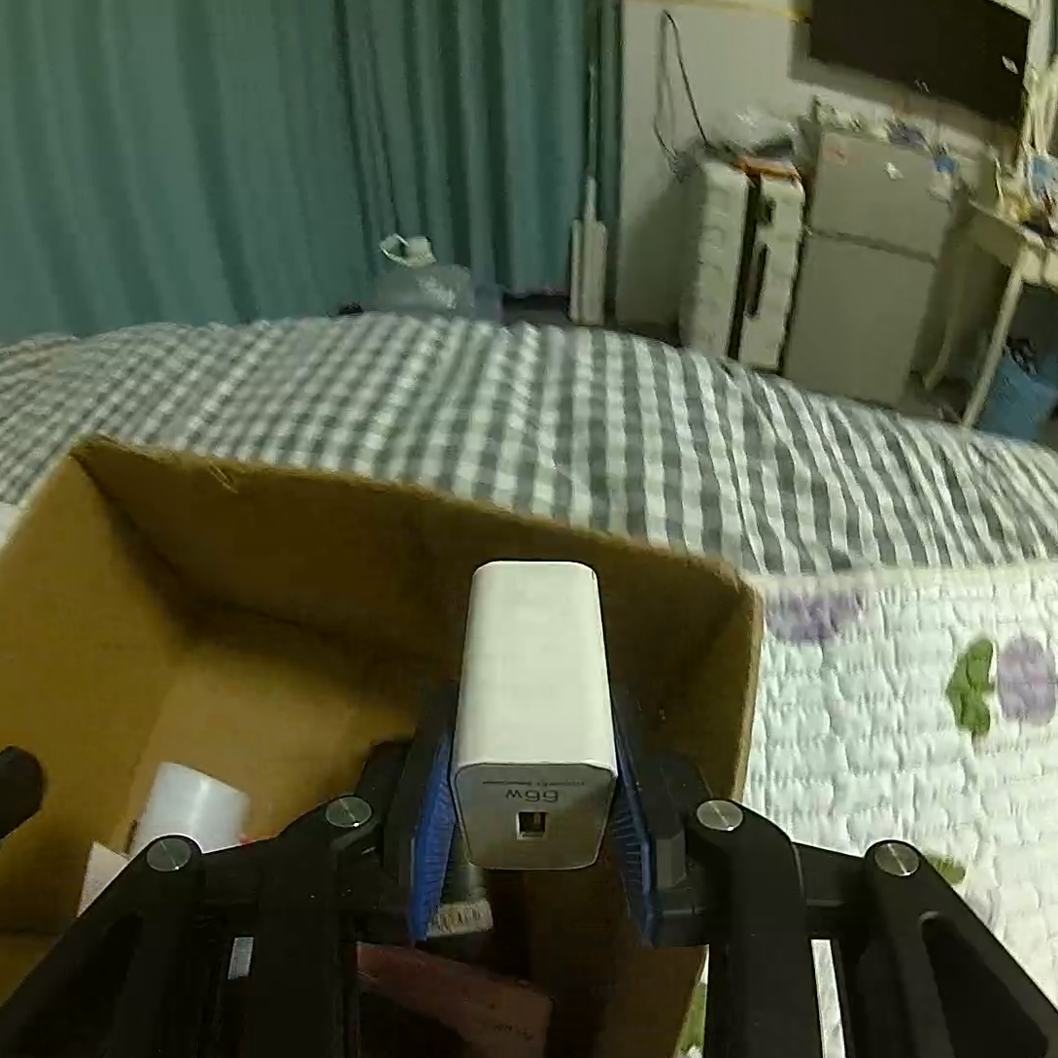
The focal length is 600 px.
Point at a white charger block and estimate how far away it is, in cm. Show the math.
Position in the image: (534, 718)
Endpoints: (456, 716), (613, 716)
Apparent size = 613 - 456 = 157 px
Physical size ~ 2.7 cm
Distance from the camera = focal length * physical size / apparent size = 600 * 2.7 / 157 = 10.3 cm
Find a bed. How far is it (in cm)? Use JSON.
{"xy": [534, 397], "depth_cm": 32.6}
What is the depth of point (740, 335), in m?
1.522
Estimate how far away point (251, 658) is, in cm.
23.0
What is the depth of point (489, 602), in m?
0.117
